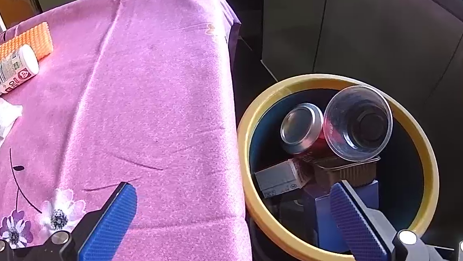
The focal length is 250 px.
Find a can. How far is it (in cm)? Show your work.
Location: (299, 130)
Edges: (296, 106), (310, 161)
Apparent size = √((310 - 296)² + (161 - 106)²) = 57 px
True size ≈ 6.8 cm
Distance from the camera = focal length · true size / apparent size = 250 · 6.8 / 57 = 29.8 cm
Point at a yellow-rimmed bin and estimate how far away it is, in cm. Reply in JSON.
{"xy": [431, 175], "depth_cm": 19.9}
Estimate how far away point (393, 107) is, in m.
0.267
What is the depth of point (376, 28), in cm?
49.0
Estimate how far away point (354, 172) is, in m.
0.223
